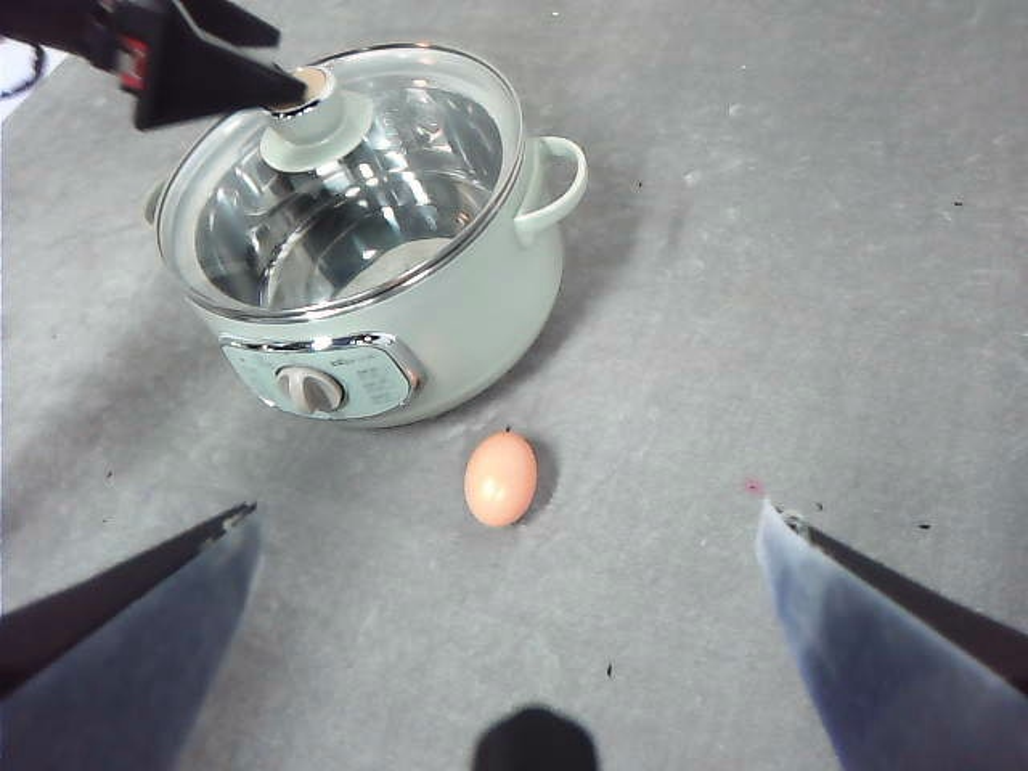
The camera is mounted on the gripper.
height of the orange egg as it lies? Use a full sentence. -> The orange egg rises 3.7 cm from the table.
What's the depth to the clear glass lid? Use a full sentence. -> The photo places the clear glass lid at a depth of 49.4 cm.
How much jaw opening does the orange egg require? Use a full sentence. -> The orange egg is roughly 4.0 cm across.
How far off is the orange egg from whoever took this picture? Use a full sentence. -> The distance from the camera to the orange egg comes out to 41.5 cm.
